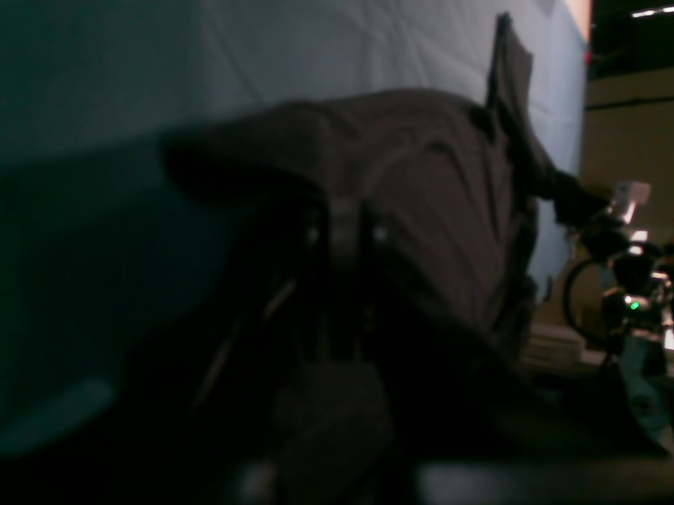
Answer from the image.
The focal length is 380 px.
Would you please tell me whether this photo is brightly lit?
No, the photo is very dim.

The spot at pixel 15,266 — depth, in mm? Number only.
127

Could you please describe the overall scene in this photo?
The photo is very dark and shows a crumpled dark cloth lying on a pale, bluish-grey surface. Dark, blurry gripper parts reach up from the bottom, and a cluttered group of dark objects with small bright highlights sits at the right edge.

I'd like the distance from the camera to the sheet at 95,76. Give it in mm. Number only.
143

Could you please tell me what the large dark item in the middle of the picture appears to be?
A crumpled dark cloth

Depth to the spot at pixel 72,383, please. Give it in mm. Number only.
142

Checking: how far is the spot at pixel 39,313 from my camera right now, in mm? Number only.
133

